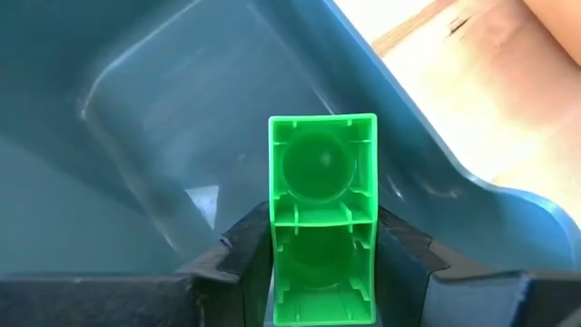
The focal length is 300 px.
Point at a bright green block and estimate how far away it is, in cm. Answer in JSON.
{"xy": [333, 272], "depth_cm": 9.7}
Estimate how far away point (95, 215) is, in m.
0.138
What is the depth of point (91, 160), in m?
0.152
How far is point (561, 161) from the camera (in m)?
0.153
